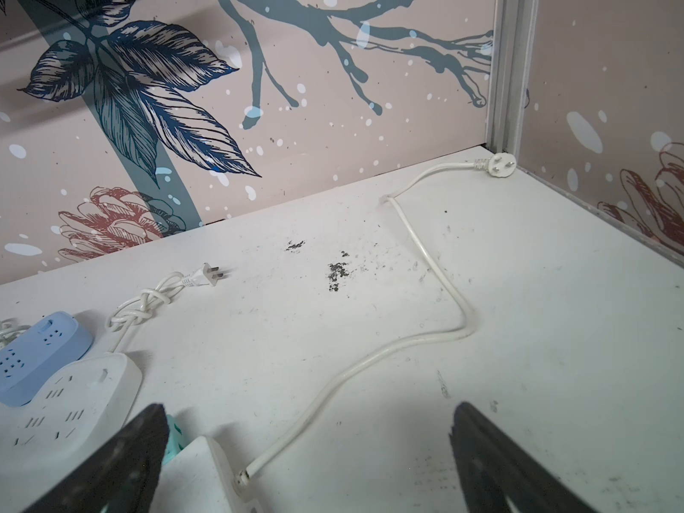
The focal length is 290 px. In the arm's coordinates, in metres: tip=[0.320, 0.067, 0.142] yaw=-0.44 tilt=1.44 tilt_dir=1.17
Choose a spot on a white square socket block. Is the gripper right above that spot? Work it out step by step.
White square socket block: at (75, 414)
Spot straight below the gripper: below the picture
Error right in the picture ≈ -0.238 m
Error up in the picture ≈ 0.086 m
Picture right, in the arm's axes = (cos(yaw), sin(yaw)) = (cos(-0.44), sin(-0.44)) = (0.905, -0.426)
Picture up, in the arm's axes = (-sin(yaw), cos(yaw)) = (0.426, 0.905)
Move = error right × picture right + error up × picture up = -0.238 × (0.905, -0.426) + 0.086 × (0.426, 0.905) = (-0.179, 0.179) m
New position = tip + move = (0.320, 0.067) + (-0.179, 0.179) = (0.141, 0.246) m
Length of the move = √((-0.179)² + 0.179²) = 0.253 m
Lined up (within 0.02 m)? 0.253 ≥ 0.02, so no
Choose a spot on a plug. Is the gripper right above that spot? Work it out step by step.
Plug: at (204, 276)
Spot straight below the gripper: below the picture
Error right in the picture ≈ -0.168 m
Error up in the picture ≈ 0.246 m
Picture right, in the arm's axes = (cos(yaw), sin(yaw)) = (cos(-0.44), sin(-0.44)) = (0.905, -0.426)
Picture up, in the arm's axes = (-sin(yaw), cos(yaw)) = (0.426, 0.905)
Move = error right × picture right + error up × picture up = -0.168 × (0.905, -0.426) + 0.246 × (0.426, 0.905) = (-0.047, 0.294) m
New position = tip + move = (0.320, 0.067) + (-0.047, 0.294) = (0.273, 0.361) m
Length of the move = √((-0.047)² + 0.294²) = 0.298 m
Lined up (within 0.02 m)? 0.298 ≥ 0.02, so no
